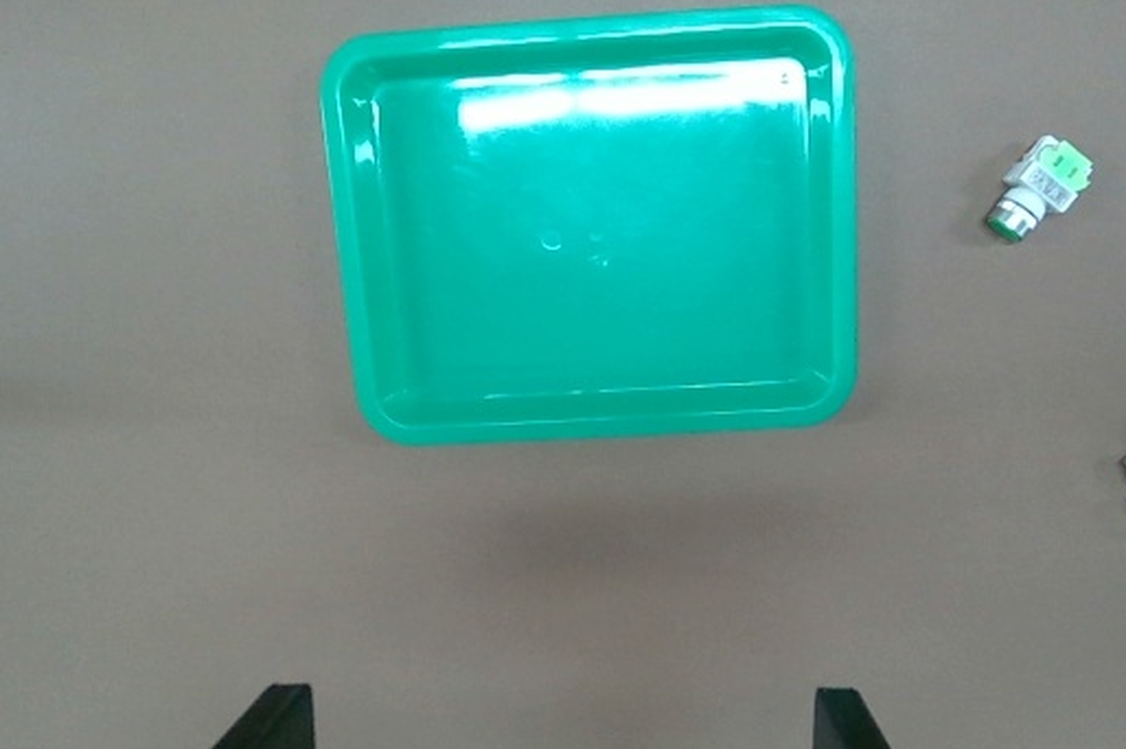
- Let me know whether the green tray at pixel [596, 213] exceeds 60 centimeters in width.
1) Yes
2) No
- 2) No
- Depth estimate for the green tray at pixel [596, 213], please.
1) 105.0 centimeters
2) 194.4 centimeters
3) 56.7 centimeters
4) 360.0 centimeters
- 3) 56.7 centimeters
